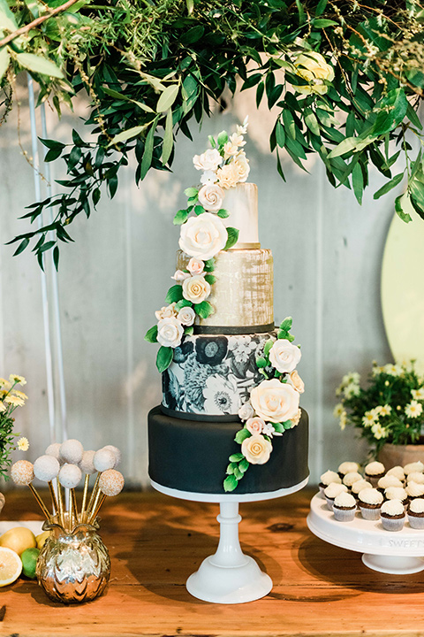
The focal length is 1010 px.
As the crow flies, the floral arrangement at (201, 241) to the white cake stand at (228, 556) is 1.7 feet.
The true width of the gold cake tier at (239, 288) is 0.4 feet.
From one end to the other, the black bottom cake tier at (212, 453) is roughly 0.8 feet.
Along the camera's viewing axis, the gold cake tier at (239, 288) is 5.3 feet out.
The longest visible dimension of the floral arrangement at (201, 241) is 1.4 feet.
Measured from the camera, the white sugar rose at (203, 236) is 5.2 feet away.
